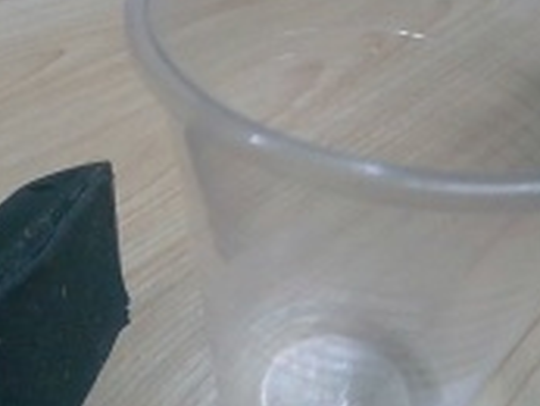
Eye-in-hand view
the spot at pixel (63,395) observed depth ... 3.3 inches.
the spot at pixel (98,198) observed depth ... 3.6 inches.
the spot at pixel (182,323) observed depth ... 6.3 inches.
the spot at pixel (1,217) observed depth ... 3.3 inches.
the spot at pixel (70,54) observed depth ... 9.6 inches.
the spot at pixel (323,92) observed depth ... 9.2 inches.
